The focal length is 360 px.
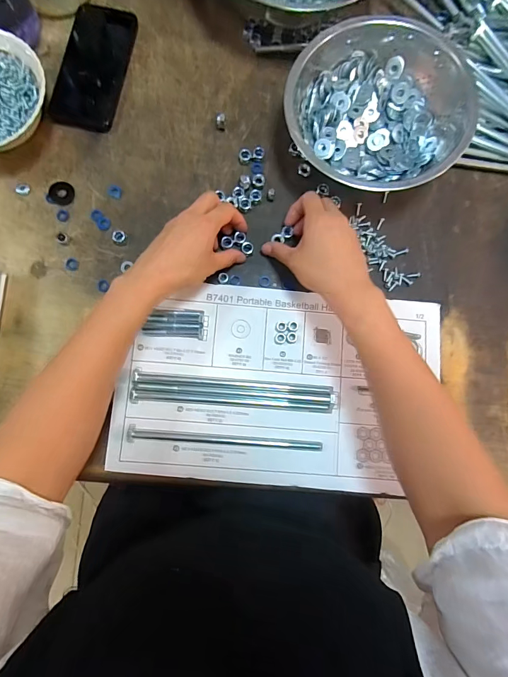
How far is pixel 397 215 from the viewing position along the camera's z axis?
1.500 feet

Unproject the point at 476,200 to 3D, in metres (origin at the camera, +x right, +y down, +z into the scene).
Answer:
(0.294, -0.183, 0.469)

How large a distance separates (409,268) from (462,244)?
0.257 ft

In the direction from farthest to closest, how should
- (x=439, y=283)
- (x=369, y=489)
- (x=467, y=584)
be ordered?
(x=439, y=283) → (x=369, y=489) → (x=467, y=584)

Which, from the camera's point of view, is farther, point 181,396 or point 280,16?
point 280,16

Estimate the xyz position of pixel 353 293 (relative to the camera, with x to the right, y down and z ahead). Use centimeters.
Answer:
(9.6, -4.4, 34.5)

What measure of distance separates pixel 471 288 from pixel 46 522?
520 mm

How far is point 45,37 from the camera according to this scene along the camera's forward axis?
47.0 centimetres

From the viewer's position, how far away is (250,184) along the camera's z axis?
0.44 meters

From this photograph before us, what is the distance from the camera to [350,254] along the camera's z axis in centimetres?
35.9

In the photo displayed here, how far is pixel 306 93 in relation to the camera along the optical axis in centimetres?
43.6

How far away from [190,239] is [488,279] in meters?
0.38

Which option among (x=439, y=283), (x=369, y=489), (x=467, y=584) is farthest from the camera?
(x=439, y=283)

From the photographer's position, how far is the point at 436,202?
46.3 centimetres

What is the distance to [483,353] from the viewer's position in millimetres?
443

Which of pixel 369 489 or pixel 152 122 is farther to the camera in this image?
pixel 152 122

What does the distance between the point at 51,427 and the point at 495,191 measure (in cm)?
58.9

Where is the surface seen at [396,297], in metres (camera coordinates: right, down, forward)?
(0.179, -0.051, 0.449)

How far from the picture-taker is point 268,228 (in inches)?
17.57

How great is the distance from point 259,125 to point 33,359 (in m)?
0.40

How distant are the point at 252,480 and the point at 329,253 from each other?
26.4 cm

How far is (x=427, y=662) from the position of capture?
0.780 ft
